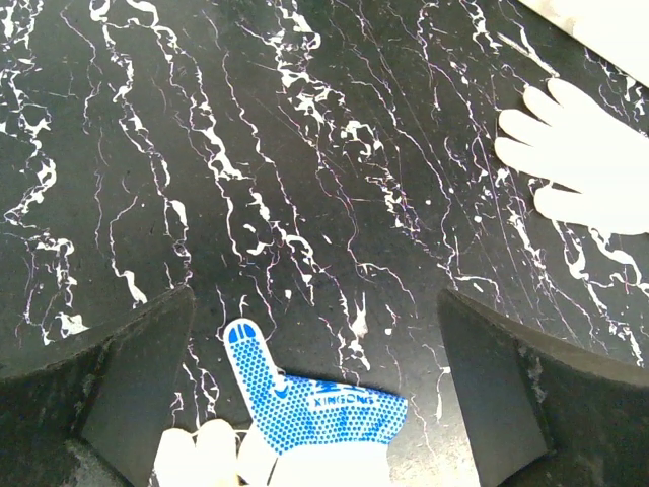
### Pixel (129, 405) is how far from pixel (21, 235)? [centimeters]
32.0 cm

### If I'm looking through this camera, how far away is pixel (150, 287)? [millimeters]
335 mm

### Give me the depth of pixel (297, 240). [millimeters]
354 mm

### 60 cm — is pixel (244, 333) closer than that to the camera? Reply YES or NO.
YES

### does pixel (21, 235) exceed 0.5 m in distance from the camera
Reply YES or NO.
NO

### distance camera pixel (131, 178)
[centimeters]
36.0 cm

